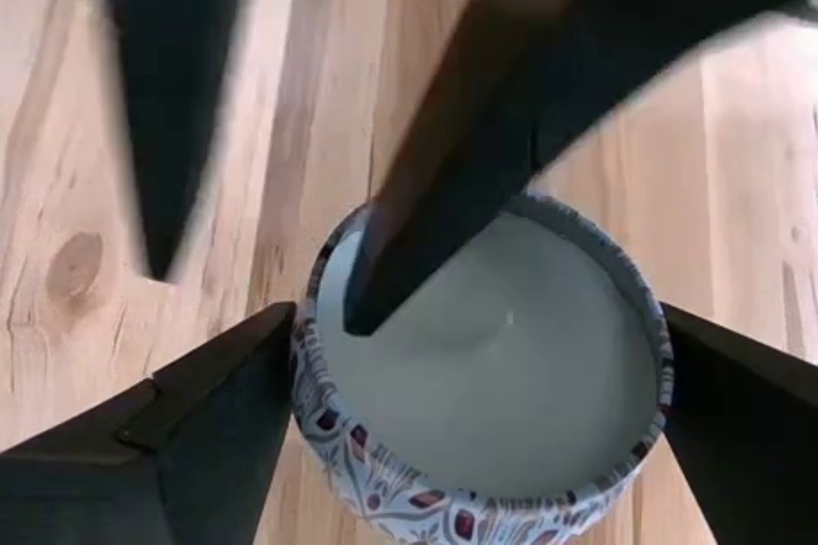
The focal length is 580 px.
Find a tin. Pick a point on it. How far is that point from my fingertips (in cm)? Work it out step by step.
Where the fingertips would meet: pixel (481, 324), depth: about 10.9 cm
Tin: pixel (503, 348), depth: about 9.3 cm
Ahead = object depth - fingertip depth = 9.3 - 10.9 = -1.6 cm
Right of the fingertips: about 0.2 cm
Down from the fingertips: about 0.1 cm
Straight-line distance = sqrt(ahead^2 + right^2 + down^2) = sqrt((-1.6)^2 + 0.2^2 + 0.1^2) = 1.6 cm
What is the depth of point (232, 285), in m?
0.236
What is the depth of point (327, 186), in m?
0.255
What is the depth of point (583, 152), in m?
0.290
